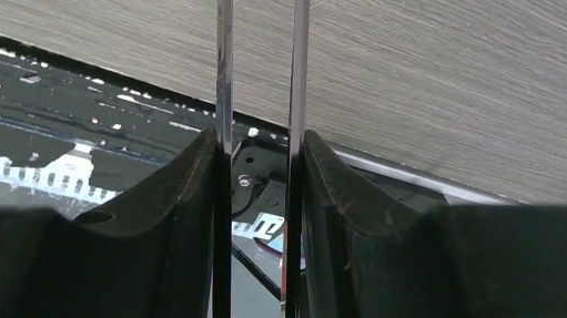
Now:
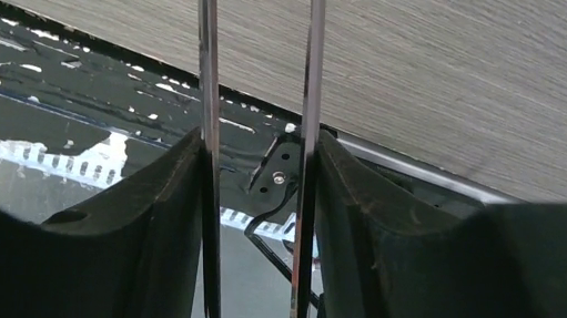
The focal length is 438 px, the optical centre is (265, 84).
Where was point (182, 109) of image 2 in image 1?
[145, 118]
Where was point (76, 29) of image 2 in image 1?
[32, 45]
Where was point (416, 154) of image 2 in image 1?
[377, 152]
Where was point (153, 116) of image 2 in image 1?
[117, 127]
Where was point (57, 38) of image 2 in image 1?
[13, 54]
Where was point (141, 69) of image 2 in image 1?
[101, 81]
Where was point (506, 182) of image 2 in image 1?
[465, 174]
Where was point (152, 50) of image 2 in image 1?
[111, 63]
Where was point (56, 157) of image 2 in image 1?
[22, 170]
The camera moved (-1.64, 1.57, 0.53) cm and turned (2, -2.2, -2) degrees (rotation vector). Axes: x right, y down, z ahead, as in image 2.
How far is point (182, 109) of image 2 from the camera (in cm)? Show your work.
In image 1: (145, 118)
Lens distortion: small
Corrected for the turn = (145, 118) rotated by (-2, 2.2, 2) degrees = (161, 129)
Parallax in x = 161 - 182 = -21 px
Pixels from centre = 161 - 265 = -104 px
Depth = (focal length * move right - pixels from centre * move ahead) / parallax = (438 * (-1.64) - (-104) * 0.53) / (-21) = (-718.32 - (-55.12)) / (-21) = -663.2 / (-21) = 31.6 cm
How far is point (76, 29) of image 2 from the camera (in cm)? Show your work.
In image 1: (32, 45)
Lens distortion: small
Corrected for the turn = (32, 45) rotated by (-2, 2.2, 2) degrees = (55, 53)
Parallax in y = 53 - 29 = 24 px
Pixels from centre = 53 - 84 = -31 px
Depth = (focal length * move down - pixels from centre * move ahead) / parallax = (438 * 1.57 - (-31) * 0.53) / 24 = (687.66 - (-16.43)) / 24 = 704.09 / 24 = 29.3 cm
